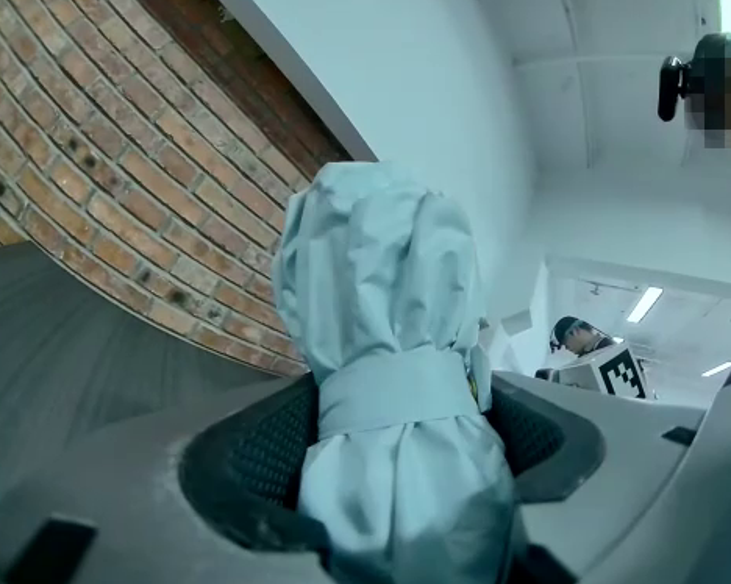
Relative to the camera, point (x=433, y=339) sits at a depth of 7.8 centimetres.
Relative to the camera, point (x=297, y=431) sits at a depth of 7.7 centimetres.
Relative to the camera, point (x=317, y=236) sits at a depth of 8.6 centimetres.
